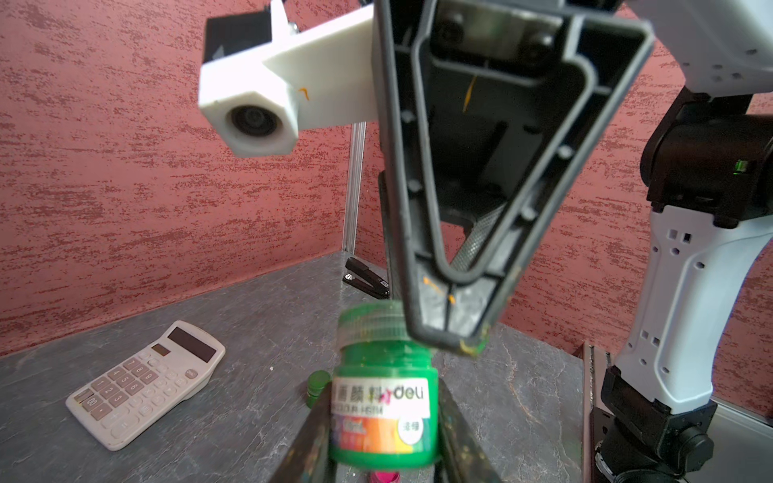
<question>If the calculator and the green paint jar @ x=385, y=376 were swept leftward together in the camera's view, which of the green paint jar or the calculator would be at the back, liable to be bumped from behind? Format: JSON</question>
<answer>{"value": "the green paint jar"}</answer>
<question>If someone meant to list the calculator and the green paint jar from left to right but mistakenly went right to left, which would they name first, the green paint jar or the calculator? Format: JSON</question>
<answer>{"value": "the green paint jar"}</answer>
